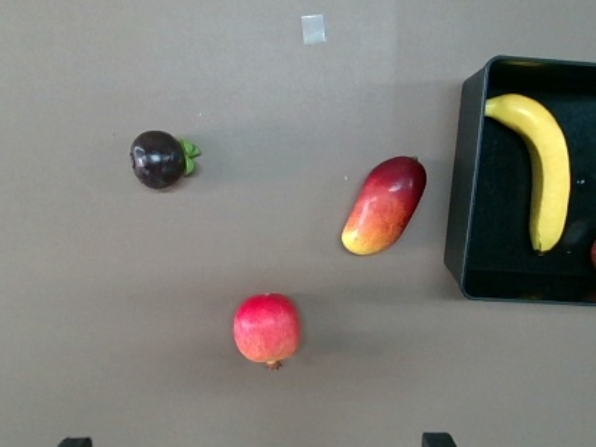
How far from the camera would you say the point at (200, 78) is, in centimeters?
It's 62.2 cm away.
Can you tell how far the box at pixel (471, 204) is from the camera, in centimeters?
The box at pixel (471, 204) sits about 55.0 cm away.
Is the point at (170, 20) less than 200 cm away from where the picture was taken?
Yes
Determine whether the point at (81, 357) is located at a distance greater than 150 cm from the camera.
No
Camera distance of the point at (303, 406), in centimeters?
The point at (303, 406) sits about 68.2 cm away.
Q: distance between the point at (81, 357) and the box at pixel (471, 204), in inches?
Somewhere around 19.1 in.
